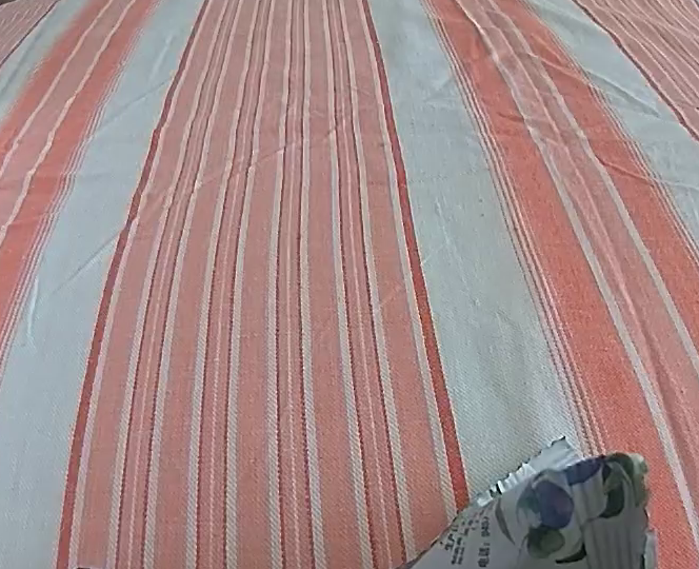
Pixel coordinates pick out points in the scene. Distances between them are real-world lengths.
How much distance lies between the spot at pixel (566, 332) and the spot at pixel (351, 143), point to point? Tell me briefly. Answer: It's about 9.6 cm.
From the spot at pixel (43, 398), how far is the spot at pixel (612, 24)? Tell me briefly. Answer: It comes to 28.6 cm.
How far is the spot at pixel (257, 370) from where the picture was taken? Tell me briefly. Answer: Approximately 14.3 cm.
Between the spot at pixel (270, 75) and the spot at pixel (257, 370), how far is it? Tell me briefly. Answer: Estimated: 14.5 cm.
